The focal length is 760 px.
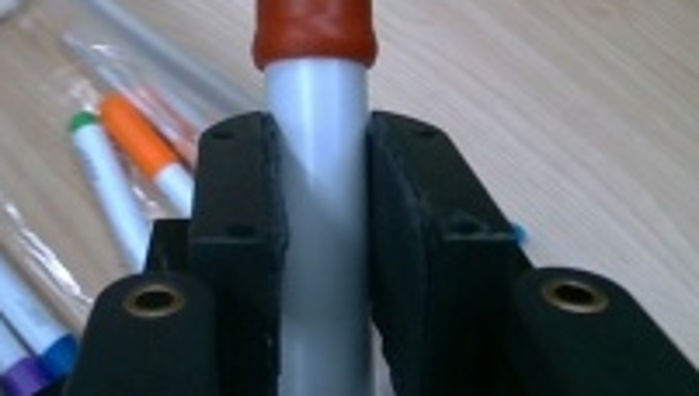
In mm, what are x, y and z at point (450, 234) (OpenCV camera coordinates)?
(10, 3, 77)

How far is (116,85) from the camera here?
350 mm

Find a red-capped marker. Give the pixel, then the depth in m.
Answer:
(314, 19), 0.105 m

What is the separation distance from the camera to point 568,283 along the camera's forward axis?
0.076 metres

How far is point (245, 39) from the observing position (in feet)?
1.192

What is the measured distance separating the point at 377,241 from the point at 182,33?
291mm

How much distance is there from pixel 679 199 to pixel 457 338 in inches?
12.29

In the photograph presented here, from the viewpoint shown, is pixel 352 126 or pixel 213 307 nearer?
pixel 213 307

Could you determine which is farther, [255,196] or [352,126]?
[352,126]

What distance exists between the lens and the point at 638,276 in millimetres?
348

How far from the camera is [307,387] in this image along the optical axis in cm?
9.8

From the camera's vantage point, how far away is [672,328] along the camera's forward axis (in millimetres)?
343

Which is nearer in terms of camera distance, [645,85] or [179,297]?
[179,297]

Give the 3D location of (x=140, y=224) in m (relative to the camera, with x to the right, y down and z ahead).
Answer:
(-0.090, 0.011, 0.320)

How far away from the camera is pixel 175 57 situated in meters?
0.357

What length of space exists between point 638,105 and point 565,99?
0.034 meters

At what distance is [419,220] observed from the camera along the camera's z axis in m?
0.081

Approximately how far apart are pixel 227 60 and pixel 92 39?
2.70 inches
